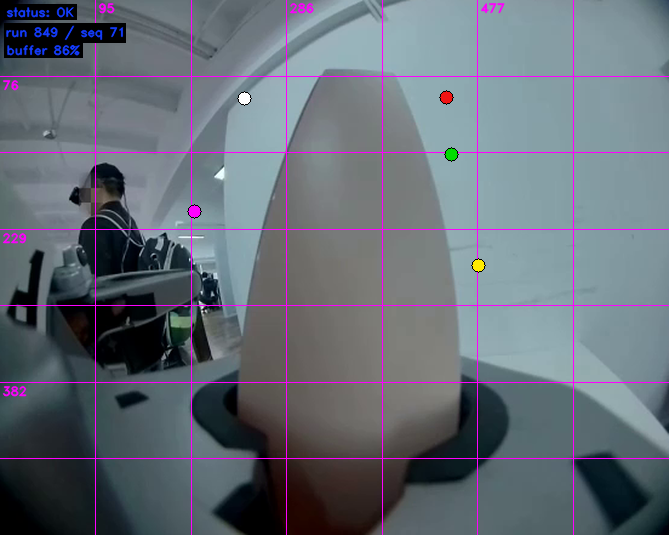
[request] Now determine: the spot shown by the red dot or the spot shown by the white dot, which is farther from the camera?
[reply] spot shown by the white dot
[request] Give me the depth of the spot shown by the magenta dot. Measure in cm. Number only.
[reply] 373.3
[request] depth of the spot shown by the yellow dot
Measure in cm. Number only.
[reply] 37.3
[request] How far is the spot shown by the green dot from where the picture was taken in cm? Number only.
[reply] 36.8
